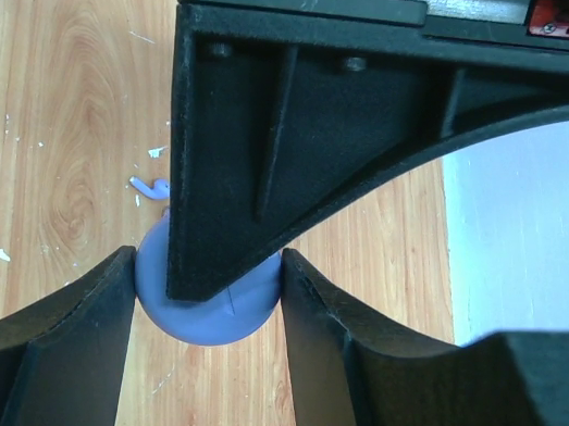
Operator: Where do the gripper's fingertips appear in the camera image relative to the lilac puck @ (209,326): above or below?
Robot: In the camera image, the gripper's fingertips are above the lilac puck @ (209,326).
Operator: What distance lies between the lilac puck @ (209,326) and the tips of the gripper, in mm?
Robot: Distance is 24 mm.
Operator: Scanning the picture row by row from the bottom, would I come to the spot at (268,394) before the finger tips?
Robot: Yes.
